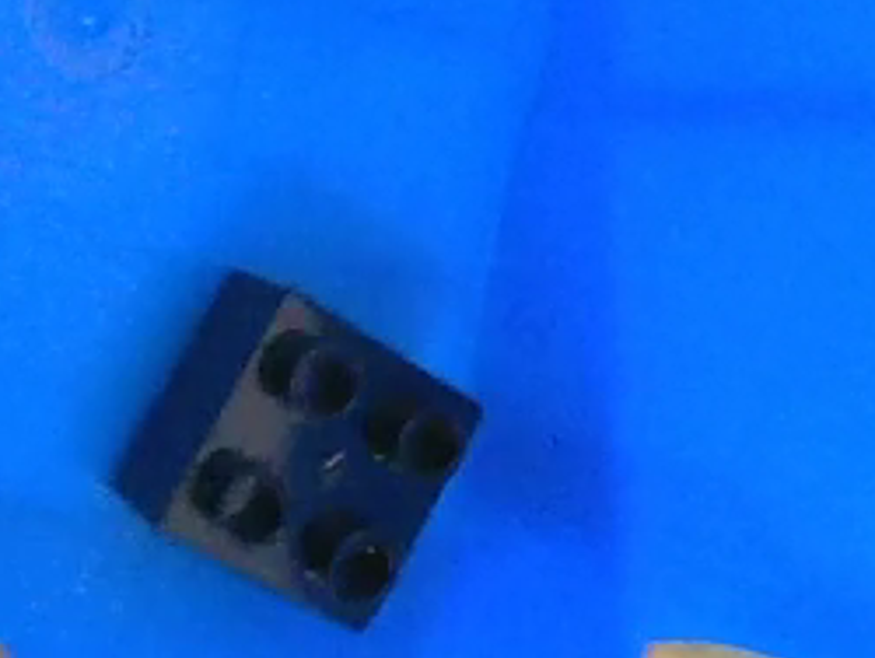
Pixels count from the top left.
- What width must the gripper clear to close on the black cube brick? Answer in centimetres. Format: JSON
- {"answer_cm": 3.6}
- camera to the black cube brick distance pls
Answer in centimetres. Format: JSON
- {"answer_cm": 16.3}
